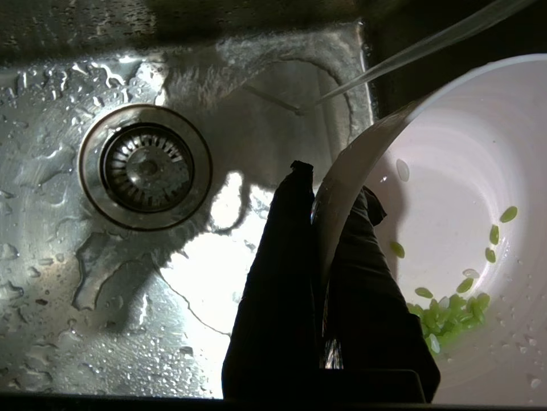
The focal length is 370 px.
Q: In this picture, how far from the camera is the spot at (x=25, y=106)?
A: About 30.7 centimetres.
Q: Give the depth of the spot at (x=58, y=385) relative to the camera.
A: About 34.7 centimetres.
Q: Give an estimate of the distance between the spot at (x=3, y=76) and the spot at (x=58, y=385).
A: About 27.7 centimetres.
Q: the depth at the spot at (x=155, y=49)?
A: About 32.4 centimetres.
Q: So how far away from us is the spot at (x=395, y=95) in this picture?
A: About 33.2 centimetres.
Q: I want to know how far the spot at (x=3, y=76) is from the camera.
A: About 30.1 centimetres.
